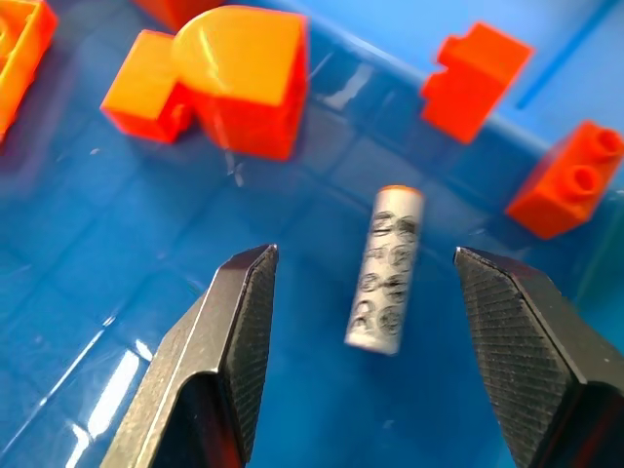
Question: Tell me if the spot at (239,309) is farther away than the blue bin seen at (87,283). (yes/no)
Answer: No

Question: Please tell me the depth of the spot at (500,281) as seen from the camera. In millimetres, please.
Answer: 80 mm

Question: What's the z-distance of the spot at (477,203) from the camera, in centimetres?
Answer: 14.2 cm

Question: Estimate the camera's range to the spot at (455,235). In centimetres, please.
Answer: 13.9 cm

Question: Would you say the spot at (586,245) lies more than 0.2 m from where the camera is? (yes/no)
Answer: No

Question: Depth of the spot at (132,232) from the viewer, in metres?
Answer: 0.141 m

